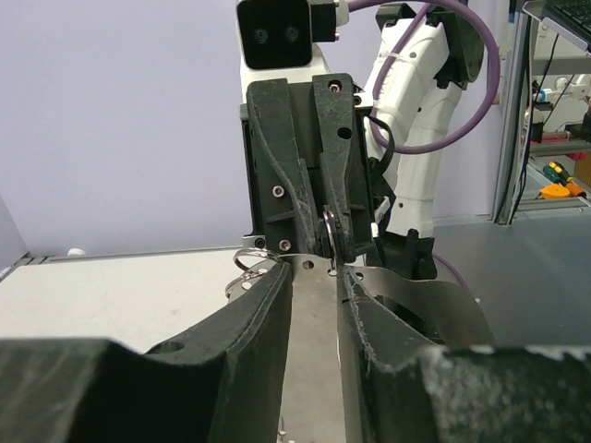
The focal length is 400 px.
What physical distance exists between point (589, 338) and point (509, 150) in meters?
0.361

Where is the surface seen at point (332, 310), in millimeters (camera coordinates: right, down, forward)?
(14, 33, 146)

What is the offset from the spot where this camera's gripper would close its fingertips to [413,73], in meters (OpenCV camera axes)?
(0.110, -0.166, 0.240)

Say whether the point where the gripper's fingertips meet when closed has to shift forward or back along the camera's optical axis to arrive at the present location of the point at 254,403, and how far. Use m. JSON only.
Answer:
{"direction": "back", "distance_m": 0.070}

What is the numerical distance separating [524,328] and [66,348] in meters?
0.619

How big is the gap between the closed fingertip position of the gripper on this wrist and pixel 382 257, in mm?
366

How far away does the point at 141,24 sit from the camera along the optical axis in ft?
2.332

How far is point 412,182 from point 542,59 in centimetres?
42.7

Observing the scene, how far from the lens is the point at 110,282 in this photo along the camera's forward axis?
764 mm

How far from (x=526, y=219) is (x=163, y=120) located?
0.753 meters

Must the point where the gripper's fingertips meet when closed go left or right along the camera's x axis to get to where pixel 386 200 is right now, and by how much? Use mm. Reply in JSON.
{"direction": "right", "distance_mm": 77}

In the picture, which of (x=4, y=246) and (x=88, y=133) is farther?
(x=4, y=246)

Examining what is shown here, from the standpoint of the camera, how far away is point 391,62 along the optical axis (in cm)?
40.0

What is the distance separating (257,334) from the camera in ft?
0.273

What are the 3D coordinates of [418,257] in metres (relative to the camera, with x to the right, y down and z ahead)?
(0.154, 0.044, 0.488)

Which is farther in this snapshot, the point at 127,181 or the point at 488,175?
the point at 127,181

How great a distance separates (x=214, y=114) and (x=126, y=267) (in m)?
0.343

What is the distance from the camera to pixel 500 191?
0.756 meters

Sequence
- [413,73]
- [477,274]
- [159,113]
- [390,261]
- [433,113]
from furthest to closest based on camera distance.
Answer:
1. [159,113]
2. [477,274]
3. [390,261]
4. [433,113]
5. [413,73]

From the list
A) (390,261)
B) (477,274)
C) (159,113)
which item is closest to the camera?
(390,261)

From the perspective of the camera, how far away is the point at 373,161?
1.198ft

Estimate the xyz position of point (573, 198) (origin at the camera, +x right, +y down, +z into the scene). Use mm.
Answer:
(624, -51, 844)

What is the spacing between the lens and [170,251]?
84.4 centimetres

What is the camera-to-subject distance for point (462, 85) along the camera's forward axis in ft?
1.501

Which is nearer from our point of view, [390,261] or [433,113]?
[433,113]

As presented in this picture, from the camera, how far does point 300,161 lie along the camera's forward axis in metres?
0.190

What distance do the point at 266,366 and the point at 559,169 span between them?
1167 mm
